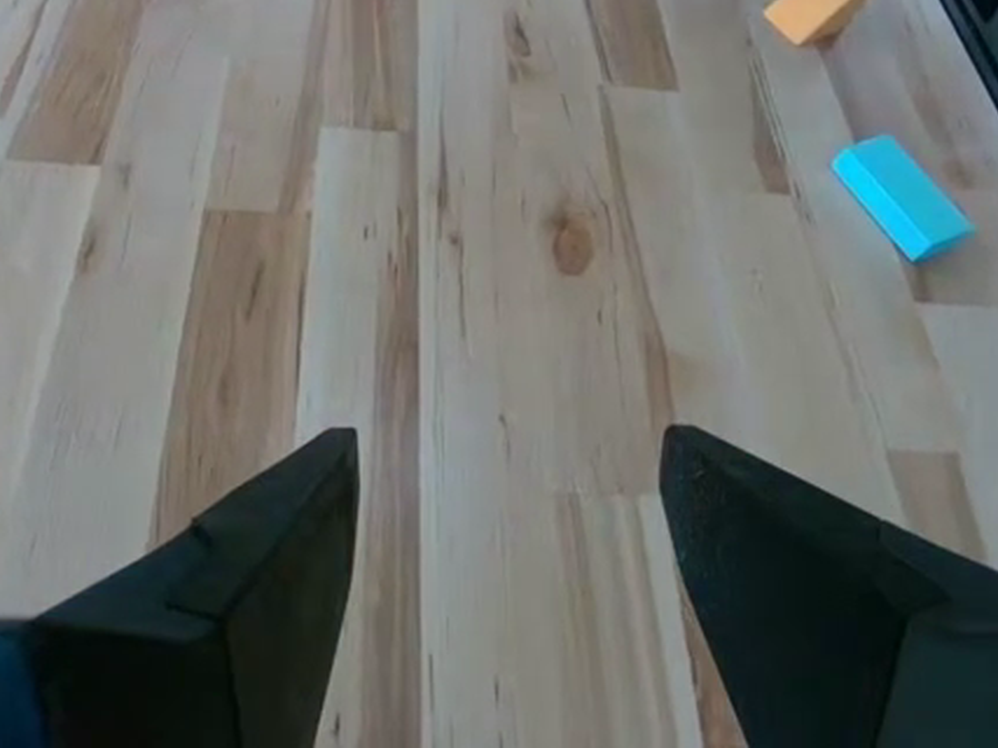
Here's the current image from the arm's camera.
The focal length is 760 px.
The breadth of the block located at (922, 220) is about 3.3 cm.
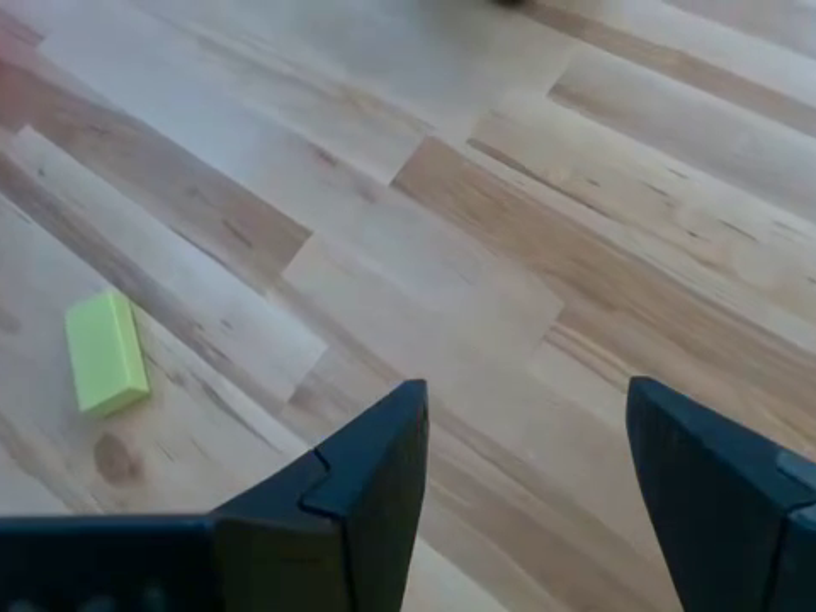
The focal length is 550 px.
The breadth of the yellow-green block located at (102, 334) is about 3.4 cm.
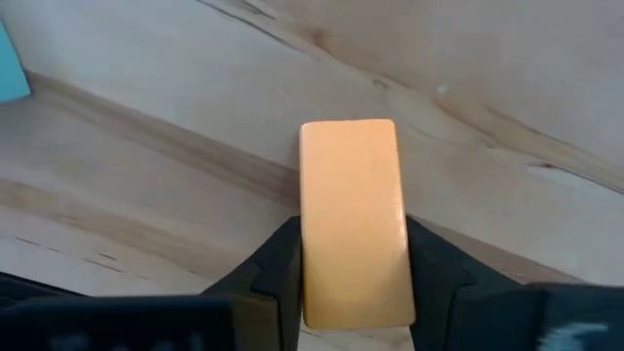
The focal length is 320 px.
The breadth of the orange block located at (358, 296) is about 2.8 cm.
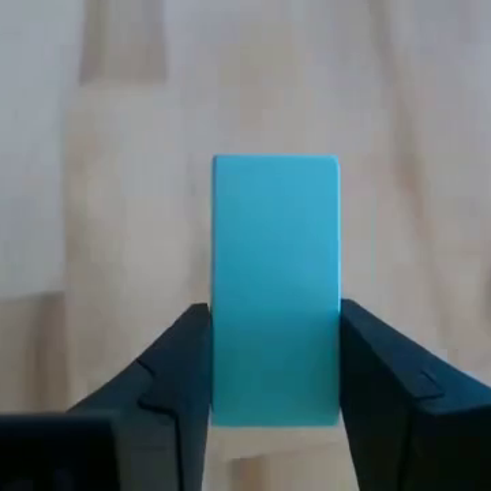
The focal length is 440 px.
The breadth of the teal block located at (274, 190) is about 2.7 cm.
